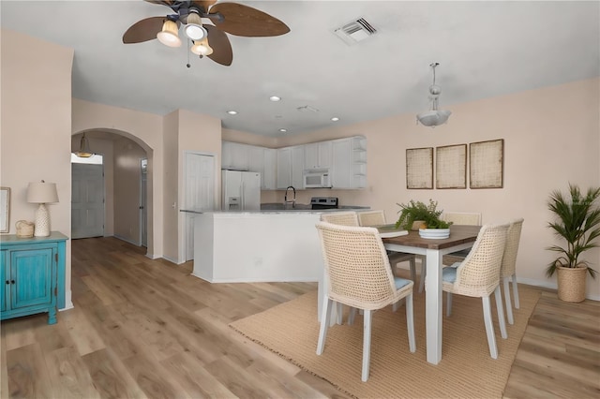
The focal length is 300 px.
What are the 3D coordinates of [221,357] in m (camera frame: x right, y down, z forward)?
(-0.56, 1.12, 2.11)

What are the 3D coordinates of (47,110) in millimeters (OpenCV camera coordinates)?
(-2403, -843, 2822)

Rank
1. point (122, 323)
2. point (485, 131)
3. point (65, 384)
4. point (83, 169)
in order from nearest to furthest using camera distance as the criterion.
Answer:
point (65, 384) → point (122, 323) → point (485, 131) → point (83, 169)

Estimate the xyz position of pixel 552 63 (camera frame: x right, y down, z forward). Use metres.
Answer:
(2.53, -1.37, 2.97)

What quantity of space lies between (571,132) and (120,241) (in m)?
8.45

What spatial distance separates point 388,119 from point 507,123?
1.69 m

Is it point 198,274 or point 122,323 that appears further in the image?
point 198,274

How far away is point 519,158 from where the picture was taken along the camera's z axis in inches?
149

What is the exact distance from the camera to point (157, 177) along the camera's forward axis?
5199 millimetres

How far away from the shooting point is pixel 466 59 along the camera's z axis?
9.44ft

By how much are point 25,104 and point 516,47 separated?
4.45m

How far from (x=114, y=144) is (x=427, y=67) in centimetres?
755

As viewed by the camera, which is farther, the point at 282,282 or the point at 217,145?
the point at 217,145

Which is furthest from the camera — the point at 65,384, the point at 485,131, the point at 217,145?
the point at 217,145

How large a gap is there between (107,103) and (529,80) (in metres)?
5.62

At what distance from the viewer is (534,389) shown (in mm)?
1774

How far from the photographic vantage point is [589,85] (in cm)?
337

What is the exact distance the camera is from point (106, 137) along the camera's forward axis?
7.21 m

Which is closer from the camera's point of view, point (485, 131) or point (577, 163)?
point (577, 163)

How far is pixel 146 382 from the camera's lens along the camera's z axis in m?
1.82

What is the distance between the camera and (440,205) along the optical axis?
4.49m

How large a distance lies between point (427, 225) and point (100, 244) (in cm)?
681

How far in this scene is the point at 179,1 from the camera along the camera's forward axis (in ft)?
5.90
